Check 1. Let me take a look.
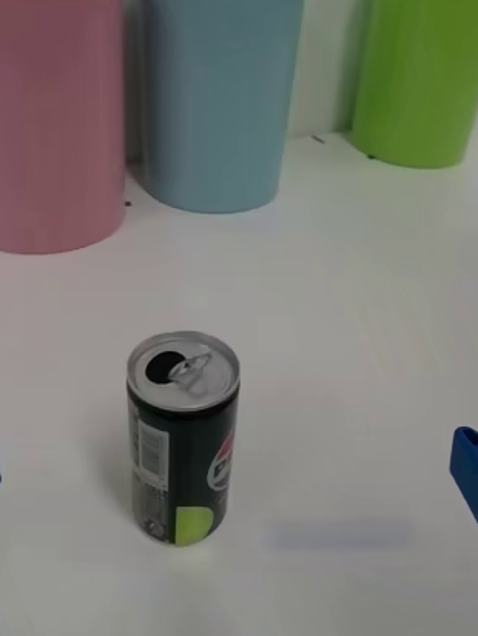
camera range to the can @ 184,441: 27.0 cm
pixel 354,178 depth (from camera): 71.0 cm
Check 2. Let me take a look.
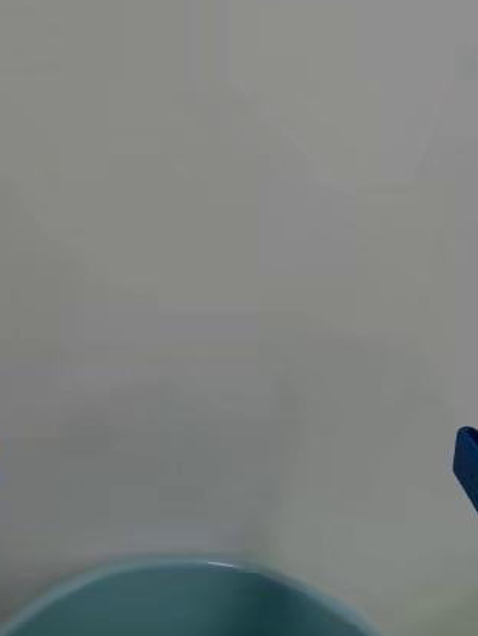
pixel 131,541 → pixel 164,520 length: 1.4 cm
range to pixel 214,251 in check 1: 55.5 cm
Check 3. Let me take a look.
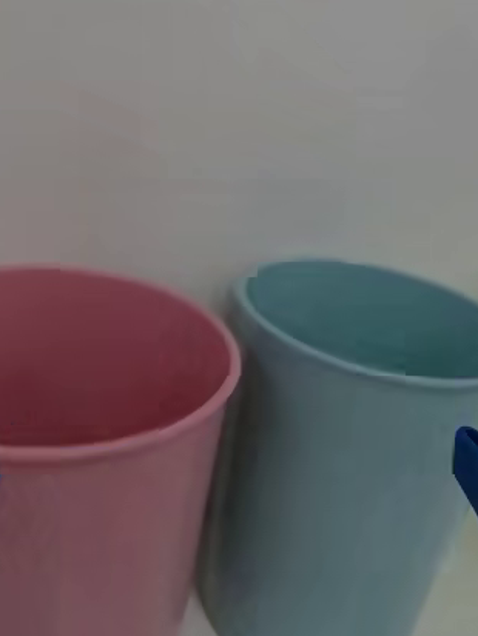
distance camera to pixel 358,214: 42.0 cm
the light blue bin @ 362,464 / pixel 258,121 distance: 20.3 cm
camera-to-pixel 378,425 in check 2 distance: 24.1 cm
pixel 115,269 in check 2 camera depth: 18.2 cm
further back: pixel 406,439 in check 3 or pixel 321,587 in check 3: Pixel 321,587 in check 3
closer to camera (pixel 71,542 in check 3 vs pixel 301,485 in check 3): Pixel 71,542 in check 3
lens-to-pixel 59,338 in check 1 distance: 44.0 cm
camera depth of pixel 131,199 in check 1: 63.0 cm
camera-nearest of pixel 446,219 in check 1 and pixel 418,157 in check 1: Pixel 446,219 in check 1
